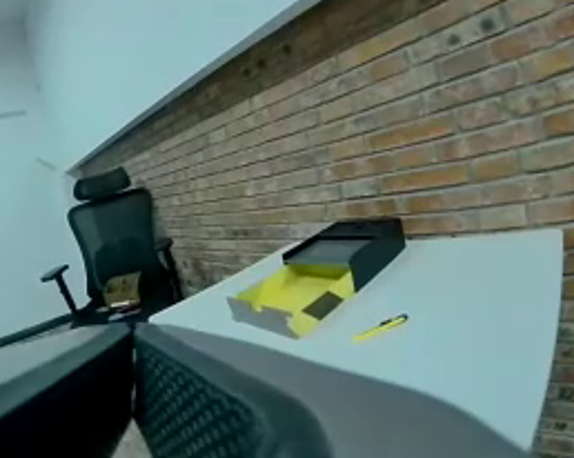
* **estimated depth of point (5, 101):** 2106 millimetres
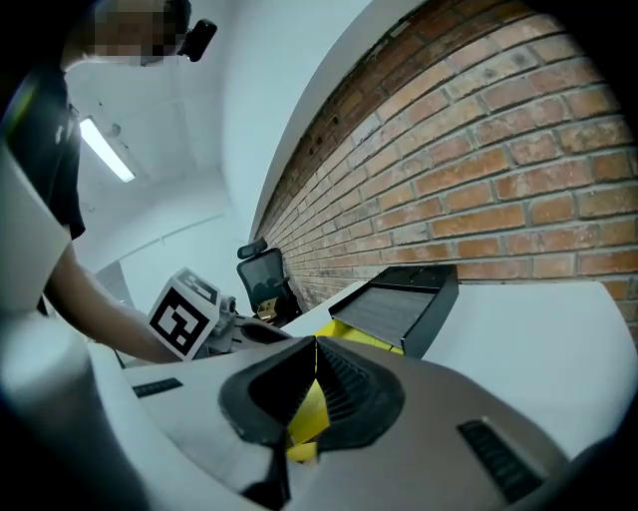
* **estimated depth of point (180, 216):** 2058 millimetres
